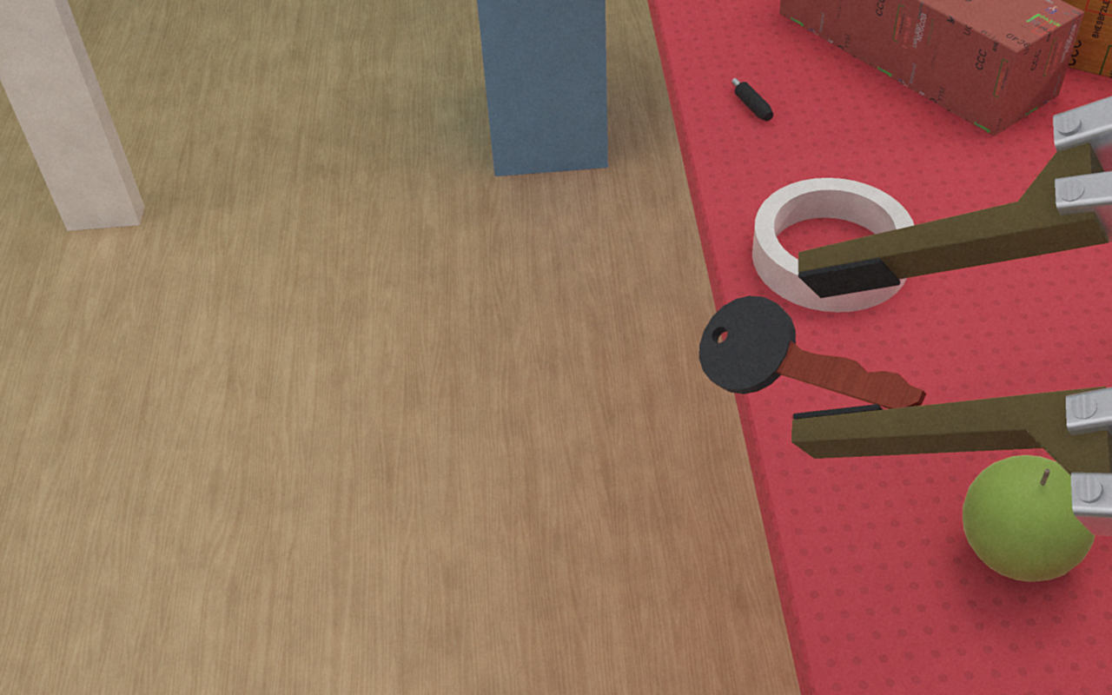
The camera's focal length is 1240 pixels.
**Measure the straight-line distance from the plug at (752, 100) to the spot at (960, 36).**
Around 14.7 cm

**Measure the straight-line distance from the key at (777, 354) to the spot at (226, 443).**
Around 168.4 cm

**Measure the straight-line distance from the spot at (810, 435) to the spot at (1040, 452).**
Around 48.4 cm

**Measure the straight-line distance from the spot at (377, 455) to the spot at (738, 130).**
Around 106.8 cm

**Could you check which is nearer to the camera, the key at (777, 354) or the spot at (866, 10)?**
The key at (777, 354)

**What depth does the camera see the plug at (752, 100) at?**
Around 89.5 cm

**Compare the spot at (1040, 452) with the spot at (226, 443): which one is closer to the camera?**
The spot at (1040, 452)

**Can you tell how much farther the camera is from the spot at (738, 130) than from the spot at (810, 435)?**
Around 63.7 cm

